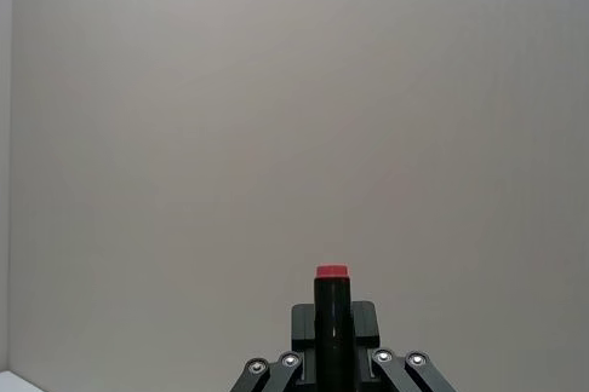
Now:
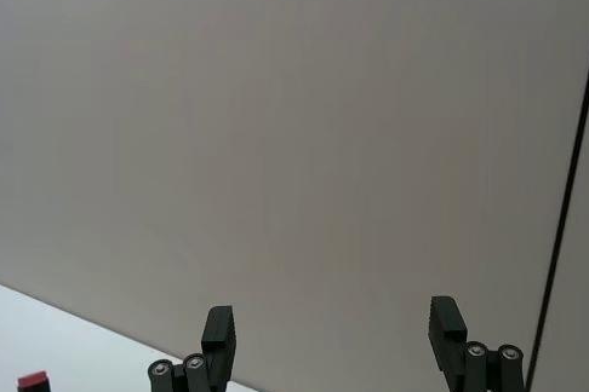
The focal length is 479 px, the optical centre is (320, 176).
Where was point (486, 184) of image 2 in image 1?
out of view
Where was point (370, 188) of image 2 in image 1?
out of view
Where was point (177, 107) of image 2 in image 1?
[362, 247]
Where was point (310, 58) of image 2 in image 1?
[535, 192]
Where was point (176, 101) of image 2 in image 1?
[361, 241]
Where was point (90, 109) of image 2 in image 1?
[258, 250]
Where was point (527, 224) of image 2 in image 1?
out of view
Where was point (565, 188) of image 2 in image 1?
out of view
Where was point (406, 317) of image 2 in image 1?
out of view
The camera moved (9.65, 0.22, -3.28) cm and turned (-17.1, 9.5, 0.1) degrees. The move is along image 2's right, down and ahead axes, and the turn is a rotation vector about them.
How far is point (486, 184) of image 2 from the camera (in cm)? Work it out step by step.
Match in image 1: out of view, so can't triangulate
Depth by eye ≈ 31.9 cm
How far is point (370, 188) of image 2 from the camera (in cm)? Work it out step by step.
Match in image 1: out of view, so can't triangulate
Depth by eye ≈ 36.0 cm
